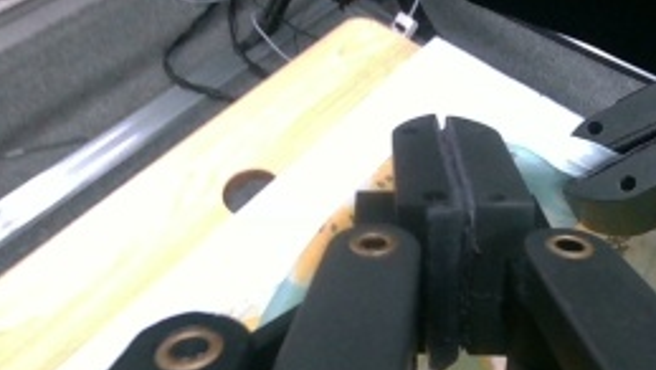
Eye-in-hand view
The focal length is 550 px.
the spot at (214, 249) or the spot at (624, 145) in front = The spot at (624, 145).
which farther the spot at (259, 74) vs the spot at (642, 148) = The spot at (259, 74).
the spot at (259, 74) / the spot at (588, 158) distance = 139.5 cm.
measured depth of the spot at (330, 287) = 7.2 cm.
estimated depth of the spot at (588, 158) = 11.1 cm.
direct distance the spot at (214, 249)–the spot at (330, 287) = 35.0 cm.
